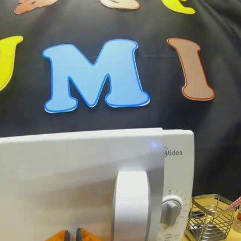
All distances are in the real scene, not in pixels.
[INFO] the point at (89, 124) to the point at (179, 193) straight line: 40 centimeters
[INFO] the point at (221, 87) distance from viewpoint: 66 centimeters
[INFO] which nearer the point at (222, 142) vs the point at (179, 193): the point at (179, 193)
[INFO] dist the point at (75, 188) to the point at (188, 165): 16 centimeters
